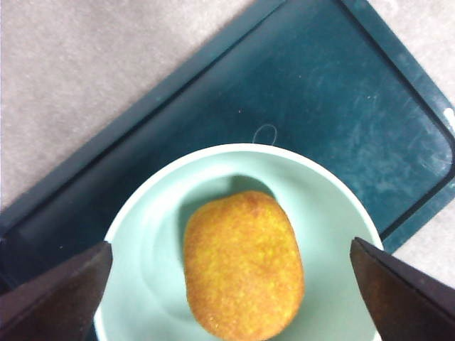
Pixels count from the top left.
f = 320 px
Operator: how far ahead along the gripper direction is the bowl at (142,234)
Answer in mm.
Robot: 40 mm along the approach axis.
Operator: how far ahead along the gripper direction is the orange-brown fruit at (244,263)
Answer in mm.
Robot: 16 mm along the approach axis.
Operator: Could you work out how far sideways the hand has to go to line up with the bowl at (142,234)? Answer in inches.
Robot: It's 1.9 in left.
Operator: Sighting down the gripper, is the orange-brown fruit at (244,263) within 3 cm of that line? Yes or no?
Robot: yes
